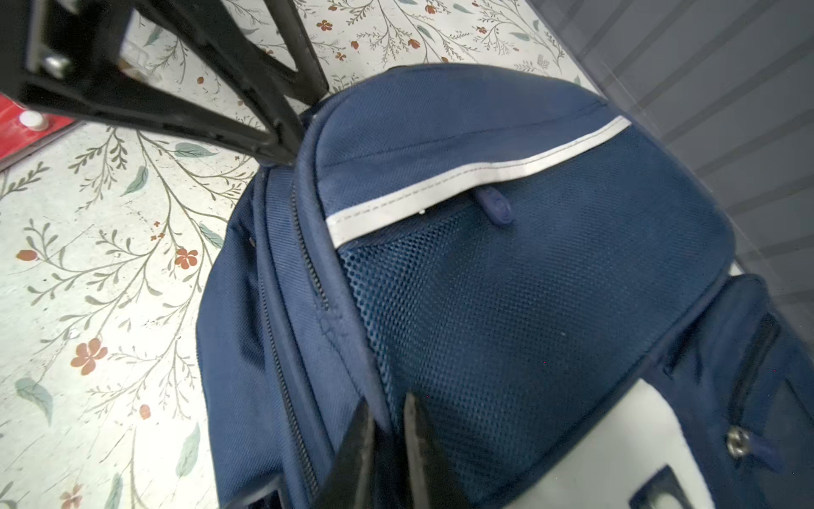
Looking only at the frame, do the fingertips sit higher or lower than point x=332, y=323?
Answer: Lower
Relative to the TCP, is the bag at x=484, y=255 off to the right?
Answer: Yes
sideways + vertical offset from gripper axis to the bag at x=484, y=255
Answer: Right by 0.038 m, then up by 0.033 m
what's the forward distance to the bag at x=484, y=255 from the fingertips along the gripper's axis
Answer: Approx. 0.040 m
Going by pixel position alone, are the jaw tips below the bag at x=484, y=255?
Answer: Yes
